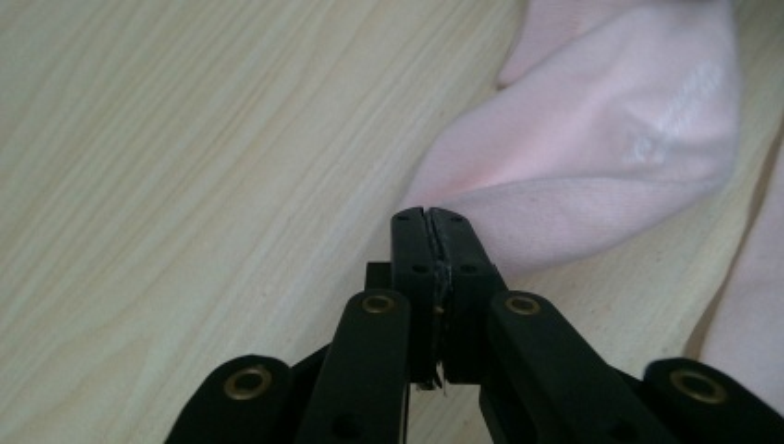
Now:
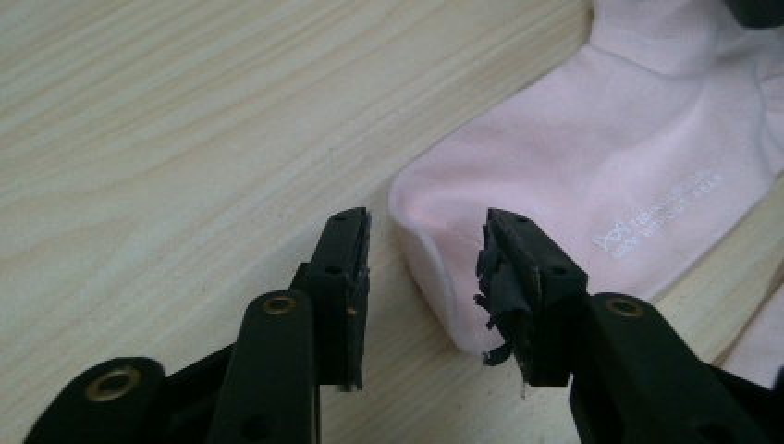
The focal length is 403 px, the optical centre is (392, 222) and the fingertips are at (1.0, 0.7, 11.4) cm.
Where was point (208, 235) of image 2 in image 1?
[209, 331]
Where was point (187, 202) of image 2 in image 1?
[184, 307]
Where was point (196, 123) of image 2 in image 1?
[172, 234]
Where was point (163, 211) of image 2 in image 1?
[168, 322]
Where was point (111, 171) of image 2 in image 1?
[118, 299]
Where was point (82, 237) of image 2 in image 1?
[112, 365]
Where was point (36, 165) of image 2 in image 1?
[60, 315]
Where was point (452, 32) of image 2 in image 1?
[366, 66]
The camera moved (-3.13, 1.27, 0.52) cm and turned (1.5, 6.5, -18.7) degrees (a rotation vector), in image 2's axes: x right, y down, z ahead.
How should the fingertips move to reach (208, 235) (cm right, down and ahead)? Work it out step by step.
Match in image 1: (209, 331)
Lens distortion: small
With the camera's turn undone = (209, 331) rotated by (-1.5, -6.5, 18.7) degrees = (120, 273)
Parallax in x = 120 - 208 = -88 px
Pixels from centre = 120 - 392 = -272 px
Depth = (focal length * move right - pixels from centre * move ahead) / parallax = (403 * (-3.13) - (-272) * 0.52) / (-88) = (-1261.39 - (-141.44)) / (-88) = -1119.95 / (-88) = 12.7 cm
Right of the camera = (x - centre x) * depth / focal length = (208 - 392) * 12.7 / 403 = -5.8 cm
Down from the camera = (y - centre y) * depth / focal length = (235 - 222) * 12.7 / 403 = 0.4 cm
From the fingertips = (right, down, depth) - fingertips = (-5.8, 0.4, 12.7) - (1.0, 0.7, 11.4) = (-6.8, -0.3, 1.3) cm
Is that point where the fingertips would close? no
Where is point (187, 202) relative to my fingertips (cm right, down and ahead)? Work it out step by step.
Match in image 1: (184, 307)
Lens distortion: small
With the camera's turn undone = (184, 307) rotated by (-1.5, -6.5, 18.7) degrees = (102, 240)
Parallax in x = 102 - 187 = -85 px
Pixels from centre = 102 - 392 = -290 px
Depth = (focal length * move right - pixels from centre * move ahead) / parallax = (403 * (-3.13) - (-290) * 0.52) / (-85) = (-1261.39 - (-150.8)) / (-85) = -1110.59 / (-85) = 13.1 cm
Right of the camera = (x - centre x) * depth / focal length = (187 - 392) * 13.1 / 403 = -6.7 cm
Down from the camera = (y - centre y) * depth / focal length = (202 - 222) * 13.1 / 403 = -0.7 cm
From the fingertips = (right, down, depth) - fingertips = (-6.7, -0.7, 13.1) - (1.0, 0.7, 11.4) = (-7.7, -1.4, 1.7) cm
Is that point where the fingertips would close? no
